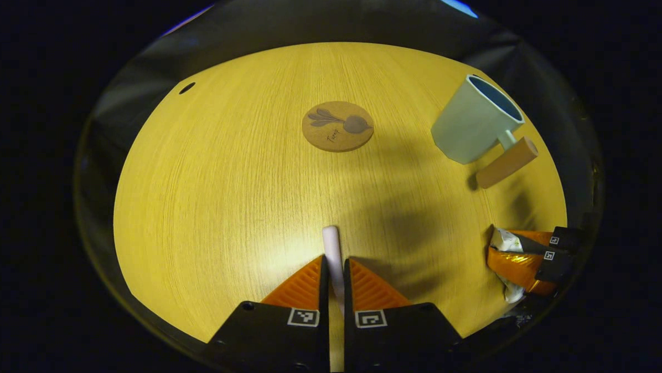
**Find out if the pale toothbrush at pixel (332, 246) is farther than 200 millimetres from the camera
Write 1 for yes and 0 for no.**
0

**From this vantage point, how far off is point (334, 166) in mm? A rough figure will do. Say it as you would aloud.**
One hundred sixty-nine millimetres.

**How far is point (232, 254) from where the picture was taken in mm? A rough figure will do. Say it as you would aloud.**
One hundred thirty-six millimetres.

